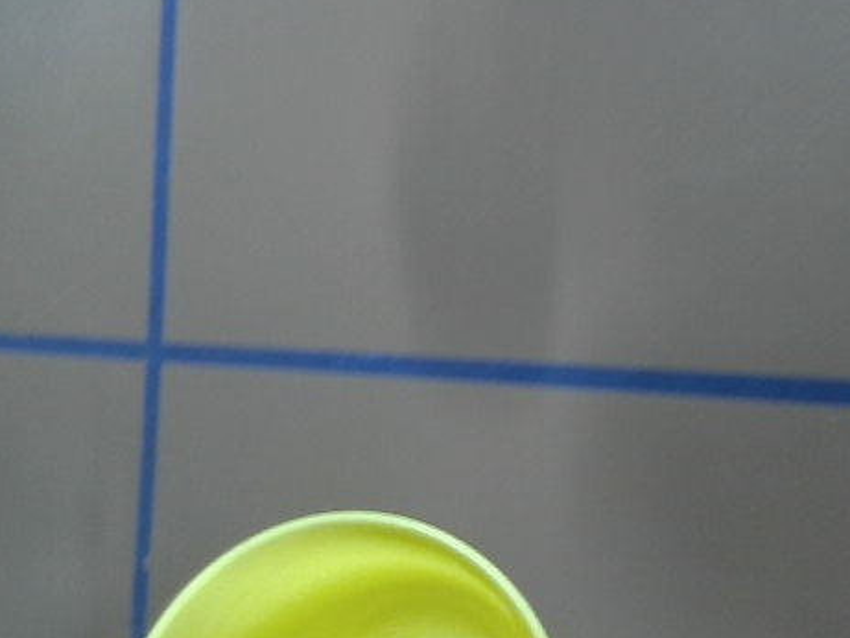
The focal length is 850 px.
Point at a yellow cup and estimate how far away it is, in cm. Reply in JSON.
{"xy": [340, 605], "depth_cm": 19.2}
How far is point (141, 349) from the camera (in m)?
0.43
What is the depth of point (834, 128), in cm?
32.0
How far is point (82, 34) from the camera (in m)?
0.46
